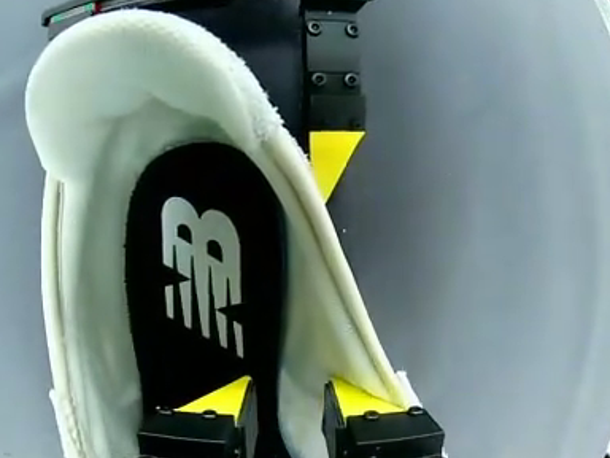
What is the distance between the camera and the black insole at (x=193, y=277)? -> about 11.9 centimeters
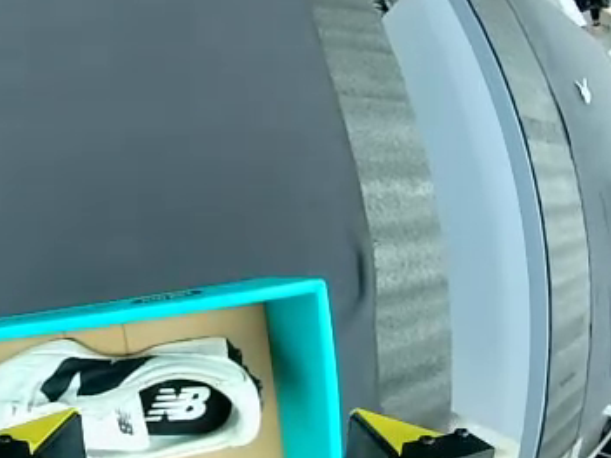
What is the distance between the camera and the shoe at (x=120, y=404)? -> about 22.3 centimeters
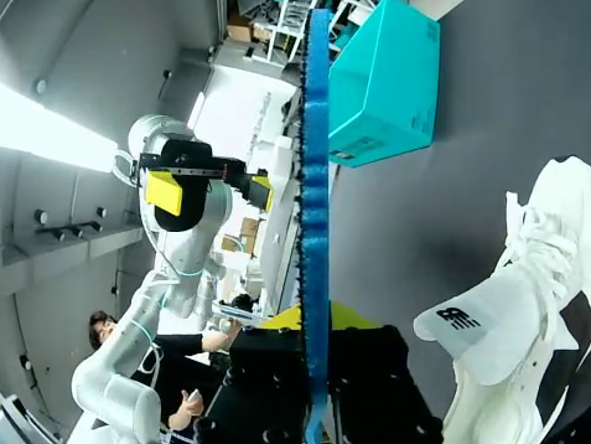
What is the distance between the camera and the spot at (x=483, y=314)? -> about 10.3 centimeters
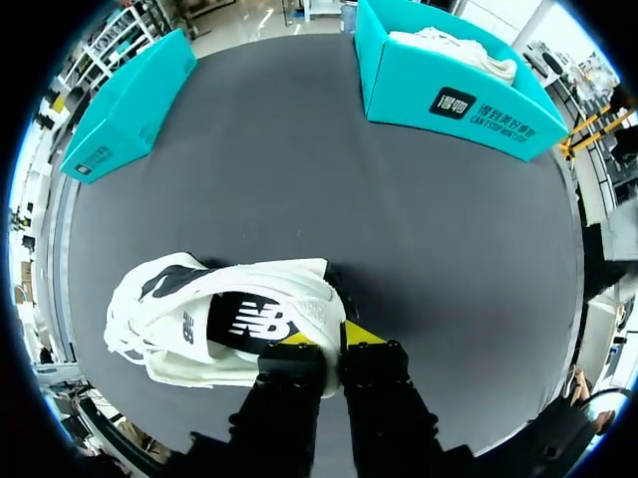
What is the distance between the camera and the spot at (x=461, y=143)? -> about 26.7 centimeters
